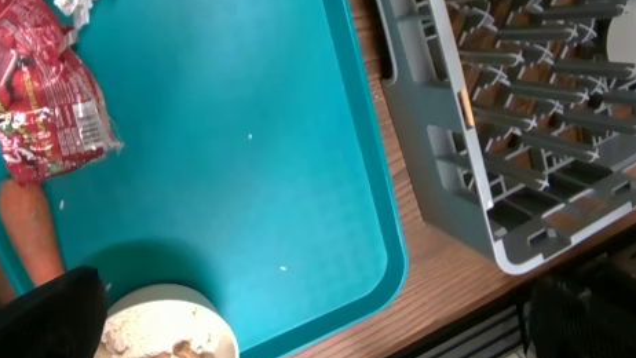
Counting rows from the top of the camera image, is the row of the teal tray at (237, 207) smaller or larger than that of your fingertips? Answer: The row number is smaller for the teal tray at (237, 207).
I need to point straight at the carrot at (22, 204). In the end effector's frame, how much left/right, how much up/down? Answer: Go 201 mm to the left and 104 mm down.
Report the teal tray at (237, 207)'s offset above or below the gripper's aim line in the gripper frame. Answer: It's 149 mm down.
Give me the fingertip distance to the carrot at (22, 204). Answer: I'd put it at 288 mm.
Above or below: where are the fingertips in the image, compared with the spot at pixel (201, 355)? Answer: In the image, the fingertips are above the spot at pixel (201, 355).
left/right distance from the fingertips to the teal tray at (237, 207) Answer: It comes to 68 mm to the left.
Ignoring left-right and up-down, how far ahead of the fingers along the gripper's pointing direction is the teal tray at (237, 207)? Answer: 238 mm in the pointing direction.
